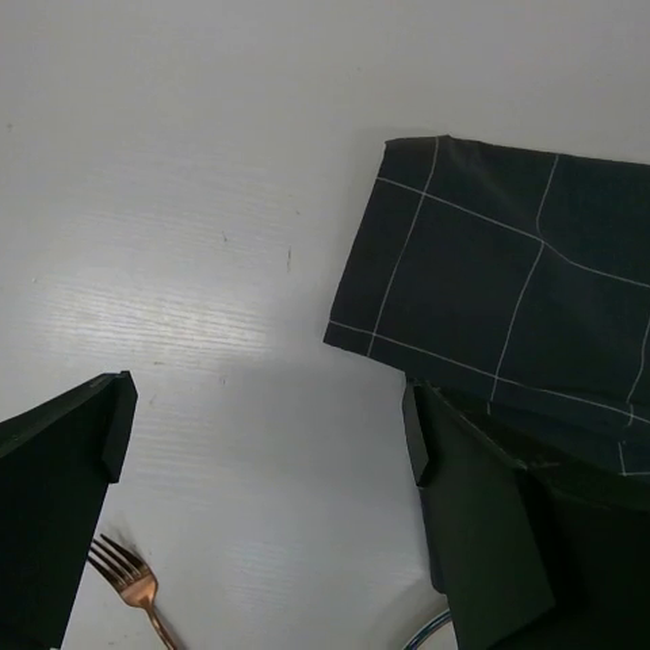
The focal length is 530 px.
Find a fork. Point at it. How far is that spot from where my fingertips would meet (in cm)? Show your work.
Where the fingertips would meet: at (265, 389), depth ~ 14.9 cm
Fork: at (119, 565), depth ~ 35.6 cm
Forward = object depth - fingertip depth = 35.6 - 14.9 = 20.7 cm
Right of the fingertips ~ -10.7 cm
Down from the fingertips ~ 14.2 cm
Distance = sqrt(forward**2 + right**2 + down**2) = sqrt(20.7**2 + (-10.7)**2 + 14.2**2) = 27.3 cm
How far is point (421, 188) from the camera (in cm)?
35.7
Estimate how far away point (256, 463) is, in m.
0.36
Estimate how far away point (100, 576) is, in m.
0.36
